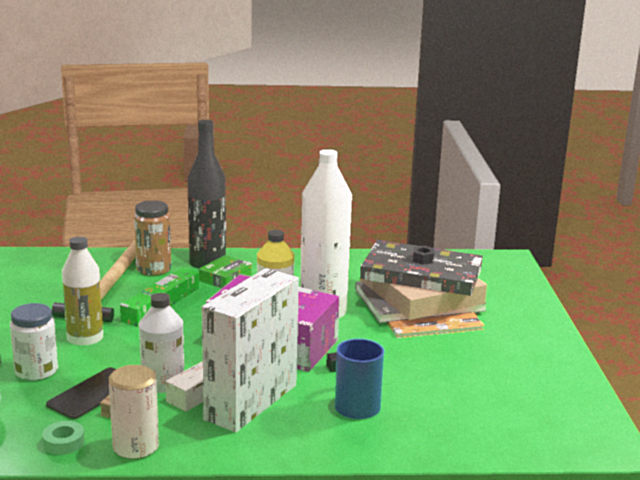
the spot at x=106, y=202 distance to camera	2.98 m
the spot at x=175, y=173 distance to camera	4.61 m
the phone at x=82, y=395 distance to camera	1.59 m
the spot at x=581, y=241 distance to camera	4.01 m
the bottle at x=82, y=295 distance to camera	1.72 m
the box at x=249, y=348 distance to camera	1.50 m
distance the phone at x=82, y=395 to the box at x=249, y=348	0.30 m
